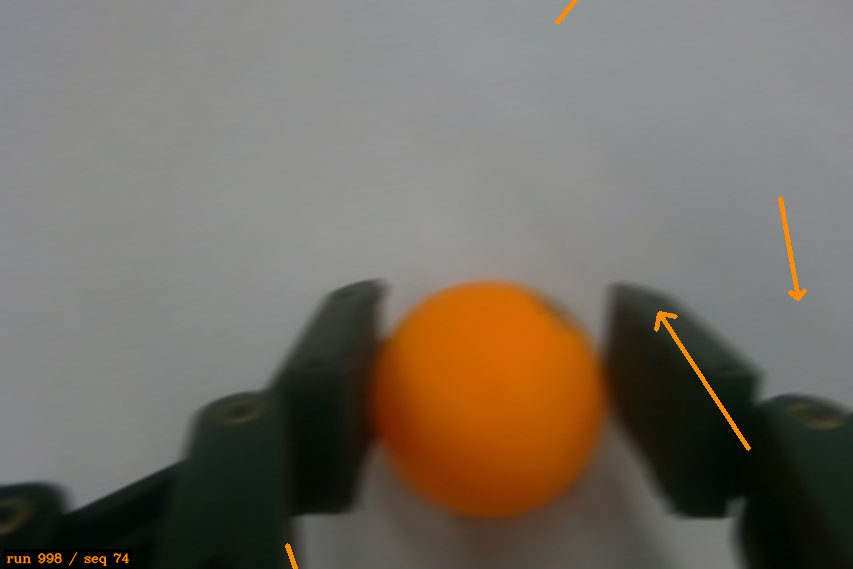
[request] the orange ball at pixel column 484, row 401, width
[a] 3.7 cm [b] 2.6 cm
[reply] a
